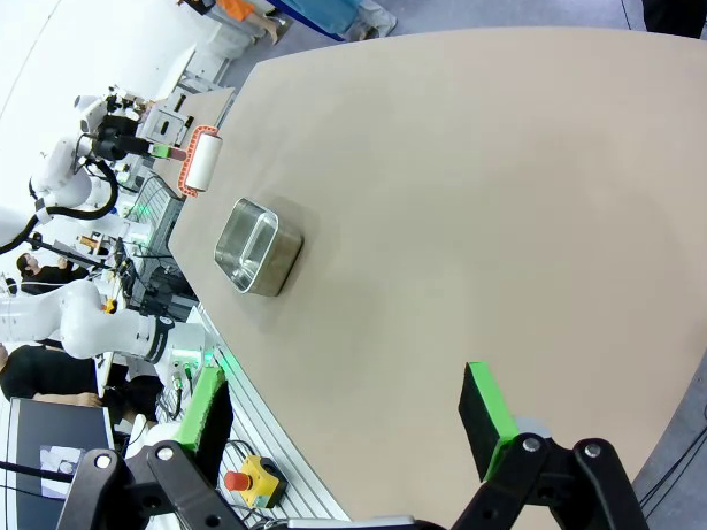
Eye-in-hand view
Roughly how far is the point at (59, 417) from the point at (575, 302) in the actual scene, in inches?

approx 55.8 inches

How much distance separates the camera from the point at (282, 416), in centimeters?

That's 53.0 centimeters.

